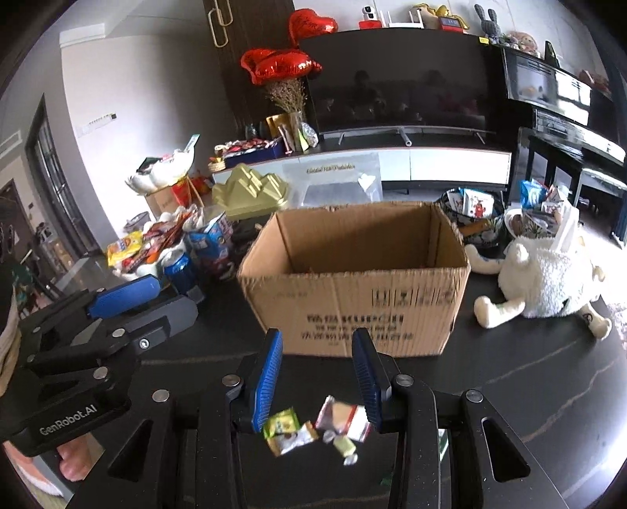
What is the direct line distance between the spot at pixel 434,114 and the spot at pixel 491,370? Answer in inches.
It comes to 61.5 inches.

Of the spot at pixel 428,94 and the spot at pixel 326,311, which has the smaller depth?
the spot at pixel 326,311

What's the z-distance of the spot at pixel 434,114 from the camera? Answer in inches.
The camera is 46.6 inches from the spot at pixel 434,114.

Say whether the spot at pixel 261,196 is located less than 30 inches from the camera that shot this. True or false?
True.

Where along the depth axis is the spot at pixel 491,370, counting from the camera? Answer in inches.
Around 9.4 inches.

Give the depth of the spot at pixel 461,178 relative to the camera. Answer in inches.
Around 46.1 inches.

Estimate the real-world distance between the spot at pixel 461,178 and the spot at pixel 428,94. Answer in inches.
Looks like 23.1 inches.

